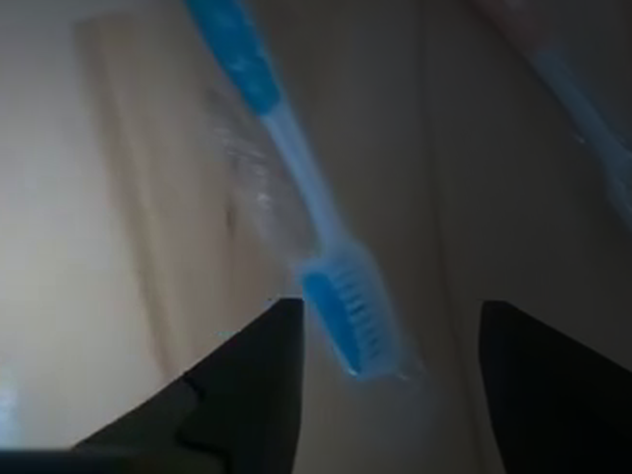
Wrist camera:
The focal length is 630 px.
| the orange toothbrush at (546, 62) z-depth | 0.15 m. |
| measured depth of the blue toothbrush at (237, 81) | 0.14 m. |
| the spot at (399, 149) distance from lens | 0.15 m. |
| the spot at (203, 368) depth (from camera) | 0.08 m. |
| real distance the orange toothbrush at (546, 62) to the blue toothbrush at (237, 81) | 0.07 m. |
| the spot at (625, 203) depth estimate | 0.15 m. |
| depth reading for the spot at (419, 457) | 0.16 m. |
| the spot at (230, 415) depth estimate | 0.07 m. |
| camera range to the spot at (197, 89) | 0.15 m. |
